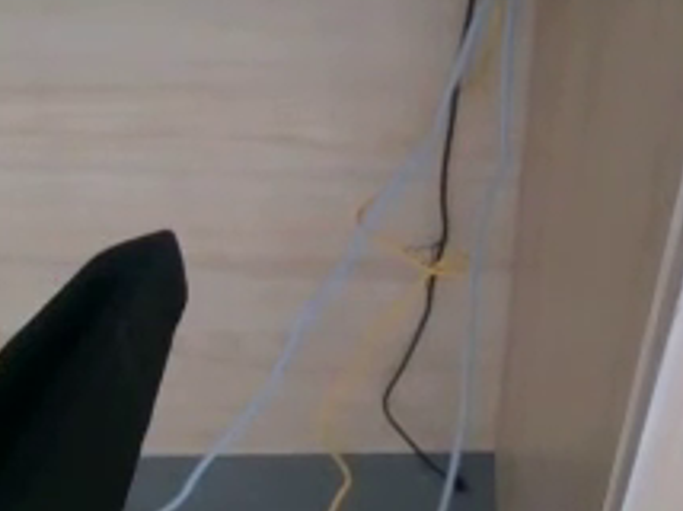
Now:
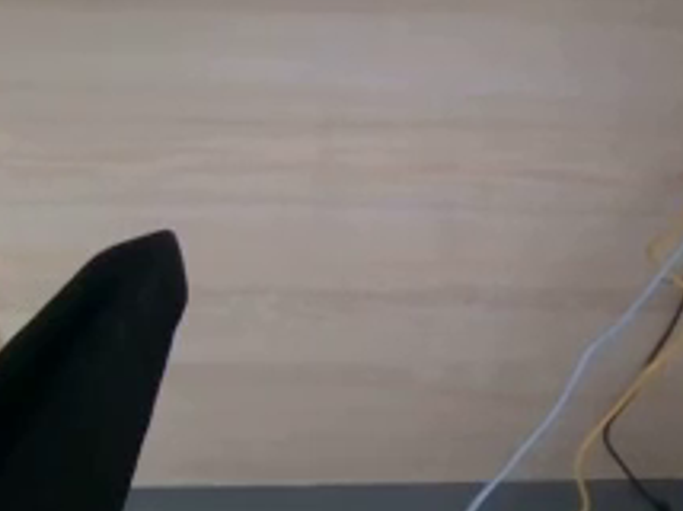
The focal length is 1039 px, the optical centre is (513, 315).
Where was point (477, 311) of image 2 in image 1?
[227, 278]
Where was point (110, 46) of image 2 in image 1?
out of view
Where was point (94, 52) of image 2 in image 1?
out of view
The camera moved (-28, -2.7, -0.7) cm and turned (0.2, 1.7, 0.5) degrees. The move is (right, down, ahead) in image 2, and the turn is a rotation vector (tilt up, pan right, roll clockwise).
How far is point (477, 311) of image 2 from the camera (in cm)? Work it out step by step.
In image 1: (227, 278)
Lens distortion: small
Without the rotation = (227, 278) rotated by (-0.2, -1.7, -0.5) degrees = (193, 284)
Disparity in x = 193 - 477 = -284 px
Pixels from centre = 193 - 513 = -320 px
Depth = (focal length · move right - pixels from centre · move ahead) / disparity = (1039 · (-28) - (-320) · (-0.7)) / (-284) = (-29092 - 224) / (-284) = -29316 / (-284) = 103.2 cm
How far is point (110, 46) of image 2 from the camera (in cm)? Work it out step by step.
In image 1: out of view, so can't triangulate
Depth ≈ 78.8 cm
